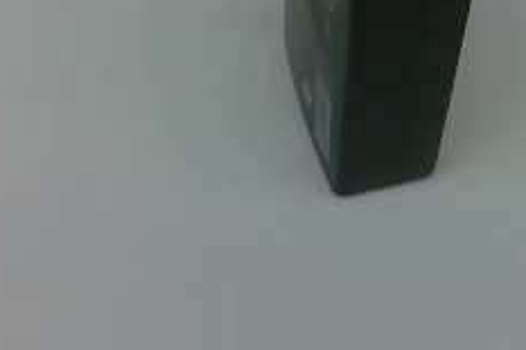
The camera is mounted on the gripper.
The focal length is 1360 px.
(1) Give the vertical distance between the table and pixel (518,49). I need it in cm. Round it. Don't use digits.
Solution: Zero centimetres.
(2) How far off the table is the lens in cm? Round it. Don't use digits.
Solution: Thirty-six centimetres.
